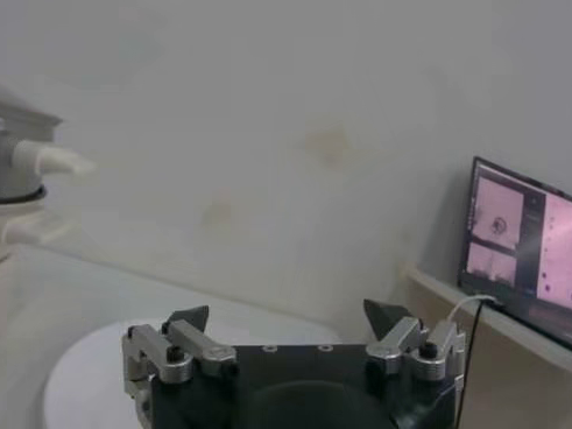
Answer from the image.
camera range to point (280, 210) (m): 0.704
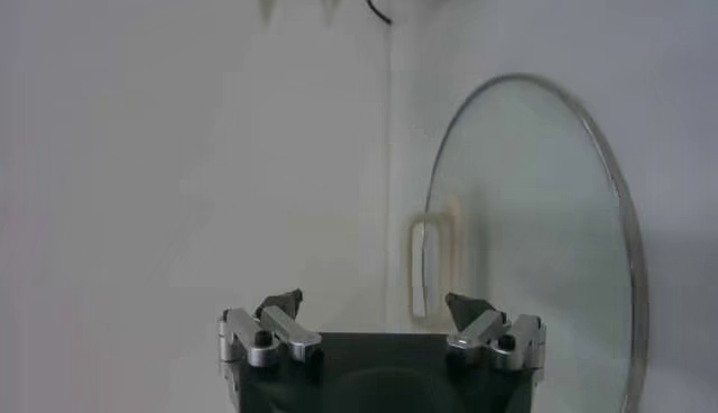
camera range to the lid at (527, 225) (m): 0.249
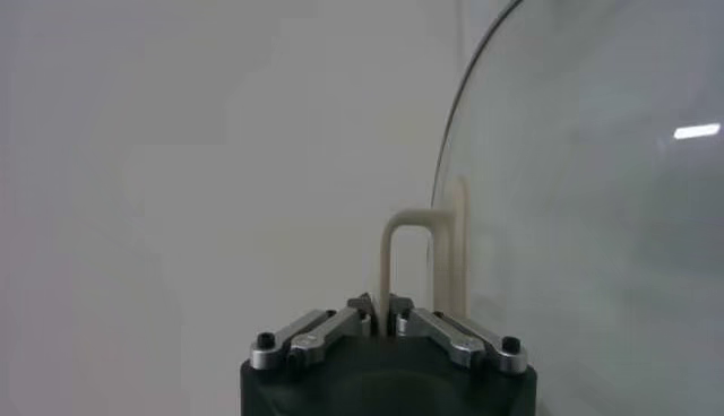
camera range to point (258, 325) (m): 0.540
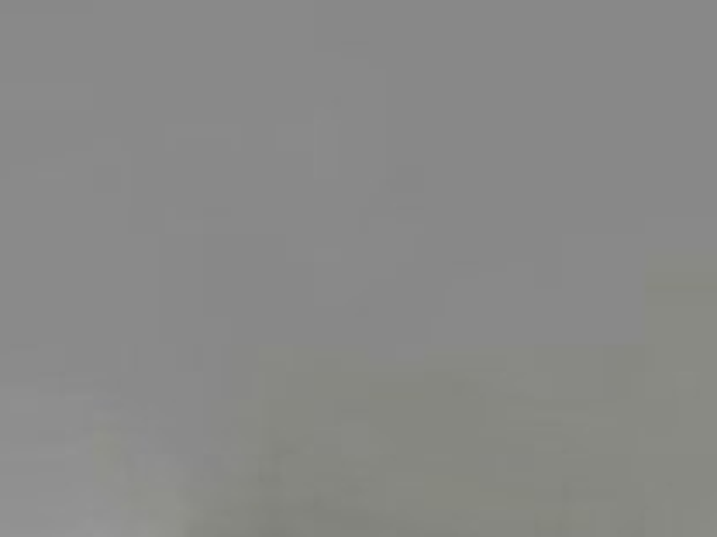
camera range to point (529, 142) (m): 0.633
